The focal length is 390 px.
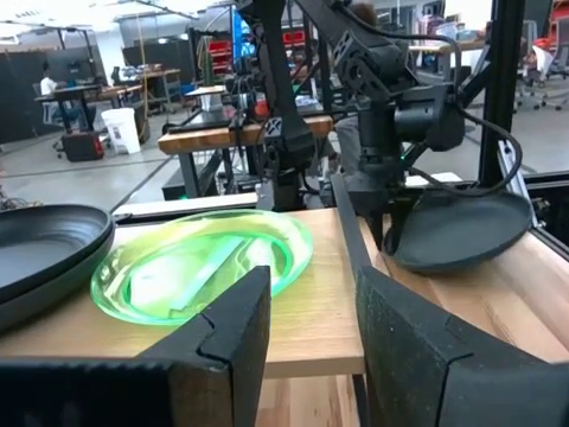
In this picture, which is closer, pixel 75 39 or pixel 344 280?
pixel 344 280

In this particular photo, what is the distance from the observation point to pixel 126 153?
4.628m

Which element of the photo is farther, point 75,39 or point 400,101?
point 75,39

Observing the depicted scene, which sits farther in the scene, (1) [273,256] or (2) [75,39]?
(2) [75,39]

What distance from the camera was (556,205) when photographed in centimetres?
68.6

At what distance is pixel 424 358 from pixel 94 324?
23.2 cm

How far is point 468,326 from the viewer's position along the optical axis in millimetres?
69

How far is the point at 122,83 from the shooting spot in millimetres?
4542

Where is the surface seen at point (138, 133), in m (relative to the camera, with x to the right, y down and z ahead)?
(-1.796, -0.981, 4.699)

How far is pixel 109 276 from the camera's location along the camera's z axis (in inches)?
11.20

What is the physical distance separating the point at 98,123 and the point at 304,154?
476.8cm

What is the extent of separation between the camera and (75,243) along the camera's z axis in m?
0.343

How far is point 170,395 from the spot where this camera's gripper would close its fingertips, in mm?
78

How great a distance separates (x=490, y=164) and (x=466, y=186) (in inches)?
2.42

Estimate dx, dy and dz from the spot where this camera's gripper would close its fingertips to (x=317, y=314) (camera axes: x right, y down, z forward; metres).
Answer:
(0.009, 0.040, 0.116)

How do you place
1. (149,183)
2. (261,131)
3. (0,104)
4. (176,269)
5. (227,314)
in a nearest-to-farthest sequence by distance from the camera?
(227,314) → (176,269) → (261,131) → (149,183) → (0,104)

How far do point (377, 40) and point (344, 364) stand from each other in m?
0.437

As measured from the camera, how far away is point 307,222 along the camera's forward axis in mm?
351

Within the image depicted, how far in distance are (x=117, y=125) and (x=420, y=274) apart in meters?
4.684

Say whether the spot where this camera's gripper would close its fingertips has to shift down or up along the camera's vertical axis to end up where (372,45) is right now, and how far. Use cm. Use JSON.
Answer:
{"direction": "up", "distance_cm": 23.3}

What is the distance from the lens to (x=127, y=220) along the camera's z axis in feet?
2.460

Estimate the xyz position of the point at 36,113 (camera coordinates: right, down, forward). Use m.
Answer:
(-2.982, -1.202, 4.569)

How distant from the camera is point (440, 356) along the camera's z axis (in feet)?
0.198

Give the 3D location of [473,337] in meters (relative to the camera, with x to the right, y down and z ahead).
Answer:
(0.032, 0.021, 0.065)

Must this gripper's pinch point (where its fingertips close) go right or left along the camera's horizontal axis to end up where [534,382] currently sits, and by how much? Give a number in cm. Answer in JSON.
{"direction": "right", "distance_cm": 1.8}

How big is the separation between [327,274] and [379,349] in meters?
0.182

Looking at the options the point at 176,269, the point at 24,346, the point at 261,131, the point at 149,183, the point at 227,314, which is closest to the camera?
the point at 227,314
